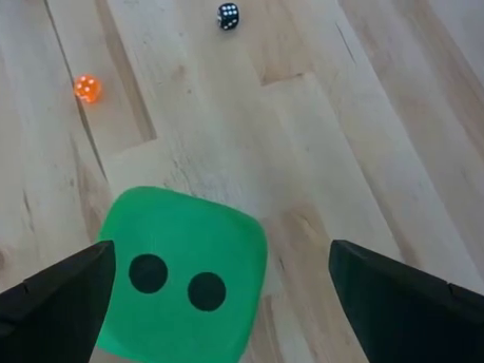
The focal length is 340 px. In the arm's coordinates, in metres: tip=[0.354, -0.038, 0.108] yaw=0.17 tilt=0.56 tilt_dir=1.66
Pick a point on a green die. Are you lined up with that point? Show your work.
Green die: at (189, 242)
Spot straight below the gripper: (212, 256)
Gap right in the image: about -0.010 m
Gap up in the image: about 0.007 m
Image right, in the arm's axes = (cos(yaw), sin(yaw)) = (cos(0.17), sin(0.17)) = (0.986, 0.169)
Image up, in the arm's axes = (-sin(yaw), cos(yaw)) = (-0.169, 0.986)
Move = gap right * image right + gap up * image up = -0.010 * (0.986, 0.169) + 0.007 * (-0.169, 0.986) = (-0.011, 0.005) m
Goal = tip + move = (0.354, -0.038) + (-0.011, 0.005) = (0.343, -0.033) m
Distance to move = sqrt((-0.011)^2 + 0.005^2) = 0.012 m
Lined up (within 0.02 m)? 0.012 < 0.02, so yes
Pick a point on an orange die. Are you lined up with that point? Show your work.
Orange die: at (86, 84)
Spot straight below the gripper: (212, 256)
Gap right in the image: about -0.080 m
Gap up in the image: about 0.120 m
Image right, in the arm's axes = (cos(yaw), sin(yaw)) = (cos(0.17), sin(0.17)) = (0.986, 0.169)
Image up, in the arm's axes = (-sin(yaw), cos(yaw)) = (-0.169, 0.986)
Move = gap right * image right + gap up * image up = -0.080 * (0.986, 0.169) + 0.120 * (-0.169, 0.986) = (-0.099, 0.105) m
Goal = tip + move = (0.354, -0.038) + (-0.099, 0.105) = (0.255, 0.067) m
Distance to move = sqrt((-0.099)^2 + 0.105^2) = 0.144 m
Lined up (within 0.02 m)? 0.144 >= 0.02, so no
